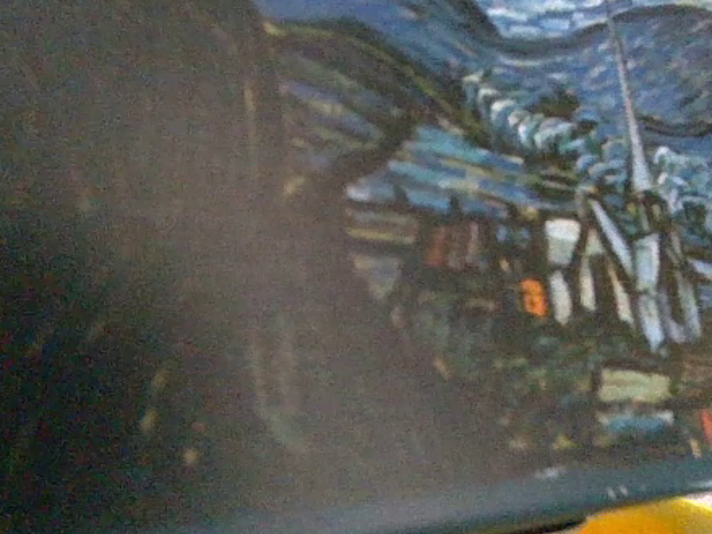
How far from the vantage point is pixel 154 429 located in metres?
0.032

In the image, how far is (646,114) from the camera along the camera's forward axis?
0.057 m

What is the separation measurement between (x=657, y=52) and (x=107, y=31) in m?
0.050

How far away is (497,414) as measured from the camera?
0.138 feet

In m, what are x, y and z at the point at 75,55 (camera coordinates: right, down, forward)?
(-0.015, -0.011, 0.033)

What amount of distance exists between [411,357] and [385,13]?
0.023 metres

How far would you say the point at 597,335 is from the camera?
0.048 metres

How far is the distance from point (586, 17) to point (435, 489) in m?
0.042

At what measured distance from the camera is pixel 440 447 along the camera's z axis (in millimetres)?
40

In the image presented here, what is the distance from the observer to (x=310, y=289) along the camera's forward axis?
0.037 metres

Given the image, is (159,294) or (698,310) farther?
(698,310)

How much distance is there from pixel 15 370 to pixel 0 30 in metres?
0.017

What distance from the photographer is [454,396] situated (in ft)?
0.134

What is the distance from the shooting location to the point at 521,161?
0.155 feet

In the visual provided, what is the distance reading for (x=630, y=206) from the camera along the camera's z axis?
2.08 inches

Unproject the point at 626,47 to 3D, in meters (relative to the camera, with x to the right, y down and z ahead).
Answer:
(0.025, -0.020, 0.057)

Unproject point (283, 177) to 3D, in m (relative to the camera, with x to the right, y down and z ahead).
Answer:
(-0.004, -0.005, 0.037)

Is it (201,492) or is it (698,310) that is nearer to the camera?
(201,492)
